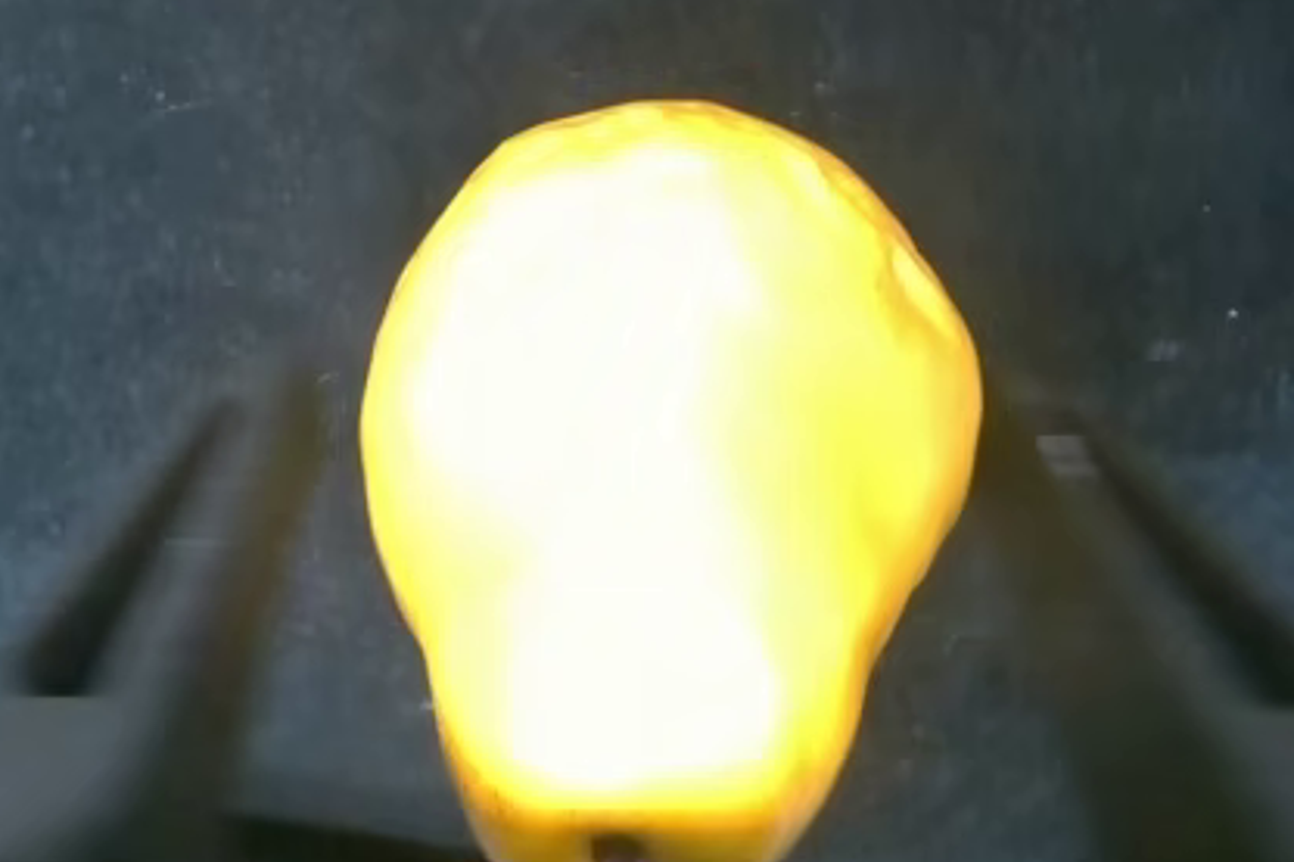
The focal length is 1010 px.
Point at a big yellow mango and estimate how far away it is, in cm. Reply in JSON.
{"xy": [670, 402], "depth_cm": 8.4}
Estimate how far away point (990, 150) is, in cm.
13.0
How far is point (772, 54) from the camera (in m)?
0.126
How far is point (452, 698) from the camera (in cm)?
8.2
